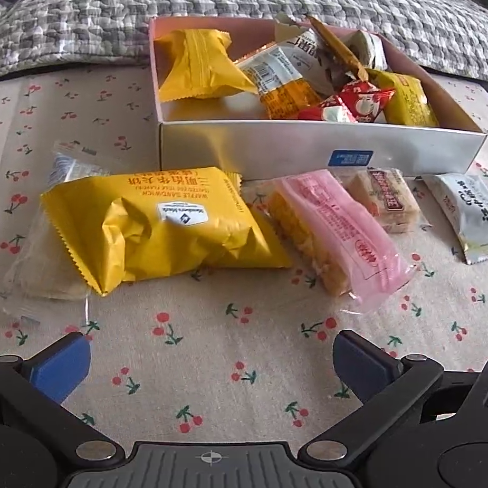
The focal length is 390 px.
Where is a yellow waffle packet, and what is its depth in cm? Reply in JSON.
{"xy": [160, 227], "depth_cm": 17.4}
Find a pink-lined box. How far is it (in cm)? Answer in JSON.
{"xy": [318, 145], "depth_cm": 23.4}
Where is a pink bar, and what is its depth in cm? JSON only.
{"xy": [339, 230], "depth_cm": 19.0}
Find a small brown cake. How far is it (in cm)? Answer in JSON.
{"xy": [384, 198], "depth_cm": 21.8}
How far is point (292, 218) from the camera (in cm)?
20.6
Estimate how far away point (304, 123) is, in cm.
22.0
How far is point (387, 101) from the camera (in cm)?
28.1
